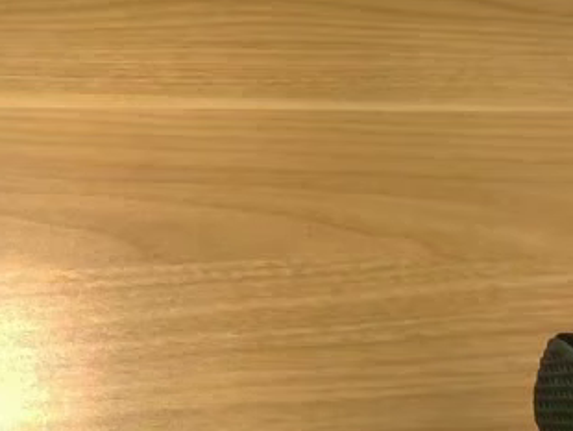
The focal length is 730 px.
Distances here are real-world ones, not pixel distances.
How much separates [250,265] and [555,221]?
0.118m

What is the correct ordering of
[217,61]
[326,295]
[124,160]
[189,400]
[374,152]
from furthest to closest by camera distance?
1. [217,61]
2. [374,152]
3. [124,160]
4. [326,295]
5. [189,400]

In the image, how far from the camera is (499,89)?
0.335 m

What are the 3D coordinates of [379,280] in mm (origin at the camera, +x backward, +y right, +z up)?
(-259, 31, -22)

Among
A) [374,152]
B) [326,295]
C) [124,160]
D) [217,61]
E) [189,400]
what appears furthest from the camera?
[217,61]

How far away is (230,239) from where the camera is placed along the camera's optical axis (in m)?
0.262

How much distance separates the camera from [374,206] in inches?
11.06

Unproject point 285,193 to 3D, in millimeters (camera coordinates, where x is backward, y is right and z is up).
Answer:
(-279, -1, 9)

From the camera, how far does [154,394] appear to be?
22.1 cm

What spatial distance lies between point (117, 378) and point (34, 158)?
0.100 m

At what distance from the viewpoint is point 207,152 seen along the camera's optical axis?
0.288m

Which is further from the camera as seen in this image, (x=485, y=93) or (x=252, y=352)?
(x=485, y=93)

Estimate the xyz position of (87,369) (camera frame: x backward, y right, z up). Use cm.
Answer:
(-22.3, -6.1, -4.7)

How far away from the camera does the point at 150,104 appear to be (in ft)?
0.990

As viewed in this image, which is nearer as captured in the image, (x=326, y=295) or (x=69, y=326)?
(x=69, y=326)

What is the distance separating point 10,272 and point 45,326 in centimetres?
2.5

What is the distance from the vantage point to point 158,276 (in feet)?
0.812

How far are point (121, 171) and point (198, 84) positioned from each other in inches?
2.40

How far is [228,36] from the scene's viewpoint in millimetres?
339

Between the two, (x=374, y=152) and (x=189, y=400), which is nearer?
(x=189, y=400)

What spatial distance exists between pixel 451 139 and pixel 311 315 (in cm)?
10.9

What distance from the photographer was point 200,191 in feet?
0.901

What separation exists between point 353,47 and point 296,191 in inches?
3.89
